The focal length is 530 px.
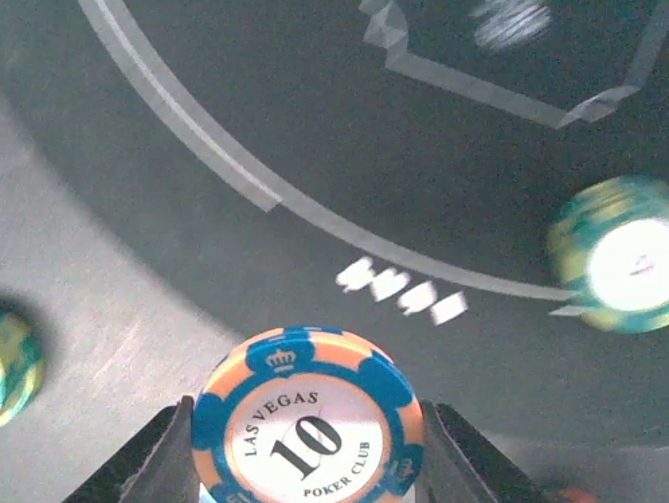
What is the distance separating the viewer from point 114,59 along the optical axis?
0.167 m

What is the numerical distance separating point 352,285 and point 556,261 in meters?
0.066

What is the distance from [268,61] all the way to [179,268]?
0.244 ft

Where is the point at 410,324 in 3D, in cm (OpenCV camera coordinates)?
(2.5, 2.4, 17.9)

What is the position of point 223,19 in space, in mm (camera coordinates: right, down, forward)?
(-36, -74, 166)

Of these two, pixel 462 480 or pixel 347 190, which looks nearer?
pixel 462 480

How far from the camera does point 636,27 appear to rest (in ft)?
0.550

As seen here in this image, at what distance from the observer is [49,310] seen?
180 mm

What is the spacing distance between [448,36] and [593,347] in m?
0.112

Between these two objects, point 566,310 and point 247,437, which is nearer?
point 247,437

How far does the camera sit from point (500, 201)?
0.174 m

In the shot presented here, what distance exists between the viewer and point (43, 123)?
169mm

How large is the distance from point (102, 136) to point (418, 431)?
0.460 feet

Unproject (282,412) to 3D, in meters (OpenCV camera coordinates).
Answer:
(-0.009, 0.026, 0.086)

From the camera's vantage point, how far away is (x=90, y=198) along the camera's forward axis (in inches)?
6.80

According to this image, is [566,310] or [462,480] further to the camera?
[566,310]

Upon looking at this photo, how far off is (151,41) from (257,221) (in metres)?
0.068

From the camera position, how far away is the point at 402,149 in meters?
0.172

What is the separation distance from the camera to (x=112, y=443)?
0.610 feet

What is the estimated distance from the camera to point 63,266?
178mm

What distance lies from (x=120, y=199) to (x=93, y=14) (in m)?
0.061
